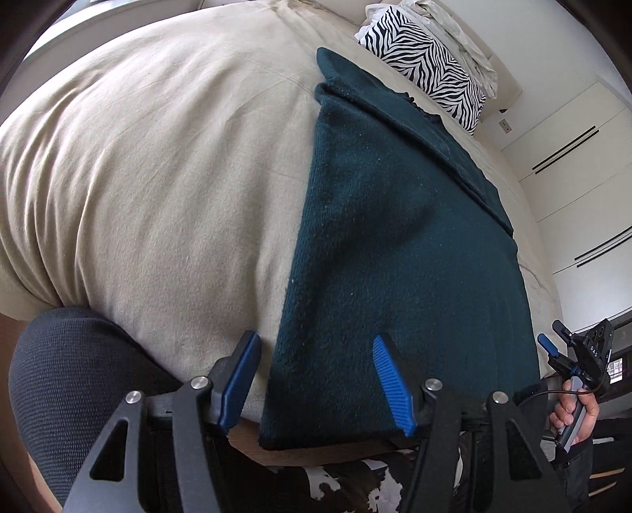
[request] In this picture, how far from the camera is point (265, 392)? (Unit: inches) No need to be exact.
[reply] In this image, the depth of point (265, 392) is roughly 4 inches.
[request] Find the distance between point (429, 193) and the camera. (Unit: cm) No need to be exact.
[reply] Seen from the camera, point (429, 193) lies at a depth of 24 centimetres.
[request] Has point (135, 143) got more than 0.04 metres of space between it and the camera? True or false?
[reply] True.
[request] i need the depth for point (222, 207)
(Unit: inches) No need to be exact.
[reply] The camera sees point (222, 207) at a depth of 5 inches.
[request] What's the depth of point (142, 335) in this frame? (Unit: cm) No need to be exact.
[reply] From where the picture was taken, point (142, 335) is about 9 centimetres away.
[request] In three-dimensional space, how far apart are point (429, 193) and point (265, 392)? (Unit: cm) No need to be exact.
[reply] The distance from point (429, 193) to point (265, 392) is 25 centimetres.
